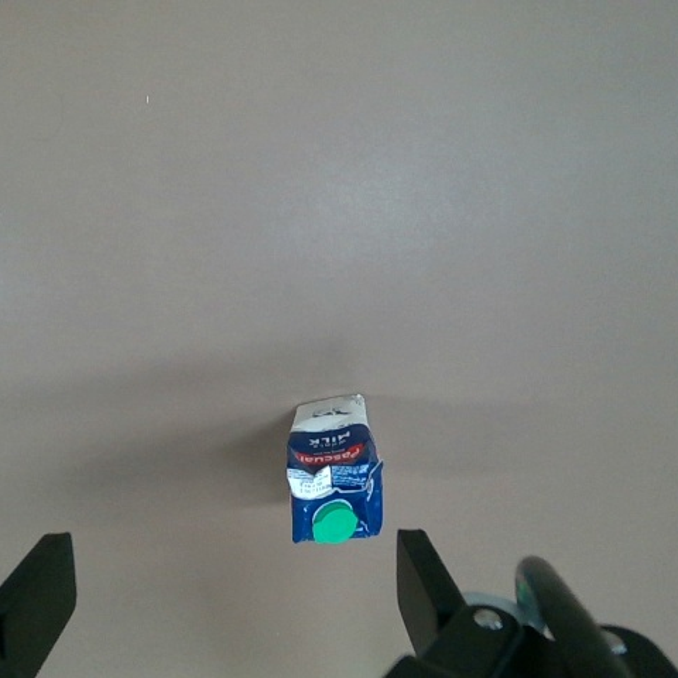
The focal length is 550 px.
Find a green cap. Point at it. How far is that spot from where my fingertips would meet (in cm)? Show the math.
Where the fingertips would meet: pixel (235, 540), depth ~ 16.4 cm
Green cap: pixel (335, 521), depth ~ 40.2 cm
Forward = object depth - fingertip depth = 40.2 - 16.4 = 23.8 cm
Right of the fingertips ~ 5.8 cm
Down from the fingertips ~ 7.3 cm
Total distance = sqrt(forward**2 + right**2 + down**2) = sqrt(23.8**2 + 5.8**2 + 7.3**2) = 25.6 cm
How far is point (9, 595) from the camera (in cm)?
11.5
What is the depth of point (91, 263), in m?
0.59
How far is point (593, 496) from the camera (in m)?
0.59
